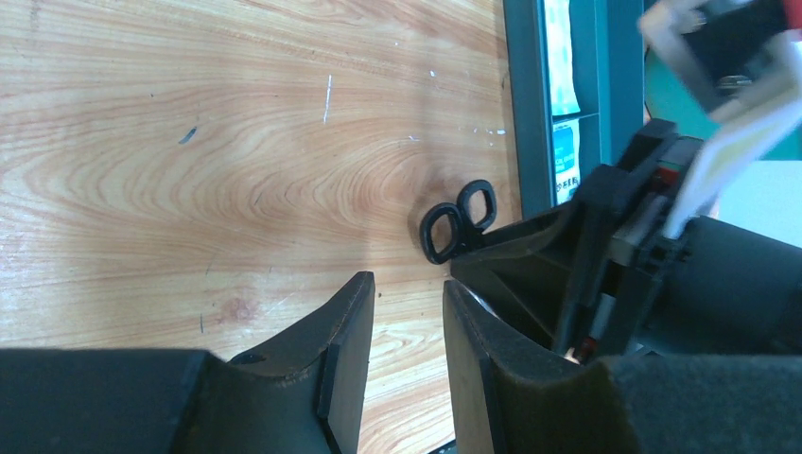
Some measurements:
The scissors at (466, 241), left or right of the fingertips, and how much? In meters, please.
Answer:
right by 0.034 meters
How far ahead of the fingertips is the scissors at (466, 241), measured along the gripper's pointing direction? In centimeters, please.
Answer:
about 6.9 centimeters
